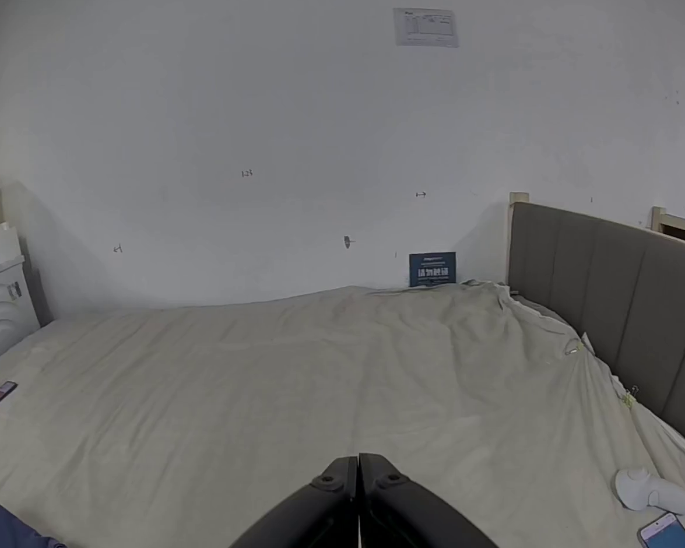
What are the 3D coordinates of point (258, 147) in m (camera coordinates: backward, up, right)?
(-1.125, 0.459, -0.303)

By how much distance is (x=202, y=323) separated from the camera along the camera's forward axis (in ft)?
3.372

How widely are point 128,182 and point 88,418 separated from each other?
0.980 m

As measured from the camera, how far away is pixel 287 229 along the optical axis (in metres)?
1.202

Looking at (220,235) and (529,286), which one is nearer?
(529,286)

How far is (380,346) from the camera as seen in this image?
754 millimetres

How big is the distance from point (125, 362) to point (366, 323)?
692mm

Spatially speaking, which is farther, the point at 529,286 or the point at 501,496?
the point at 529,286

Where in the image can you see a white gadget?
(652,497)

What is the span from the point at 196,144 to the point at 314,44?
55.7 centimetres

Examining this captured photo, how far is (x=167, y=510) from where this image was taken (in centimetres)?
35.1

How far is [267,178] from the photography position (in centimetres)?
115.5

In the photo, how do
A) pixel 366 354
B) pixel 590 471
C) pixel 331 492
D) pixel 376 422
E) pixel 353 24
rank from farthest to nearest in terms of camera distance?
pixel 353 24
pixel 366 354
pixel 376 422
pixel 590 471
pixel 331 492

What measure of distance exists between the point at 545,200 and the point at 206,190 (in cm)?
130.3

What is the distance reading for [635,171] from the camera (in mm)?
1051

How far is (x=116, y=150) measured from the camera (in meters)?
1.123

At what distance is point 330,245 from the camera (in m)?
1.212

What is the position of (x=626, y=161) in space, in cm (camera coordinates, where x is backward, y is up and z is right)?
(-104.5, 54.5, 122.1)
